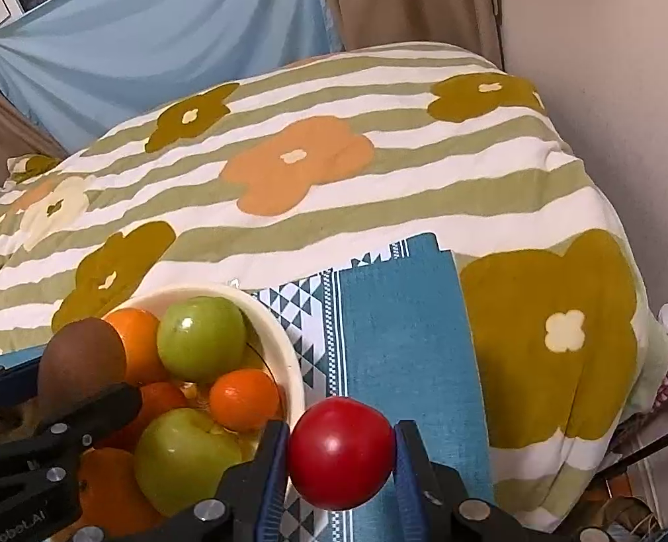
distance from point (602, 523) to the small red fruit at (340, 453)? ~66.5 cm
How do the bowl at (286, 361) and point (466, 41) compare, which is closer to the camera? the bowl at (286, 361)
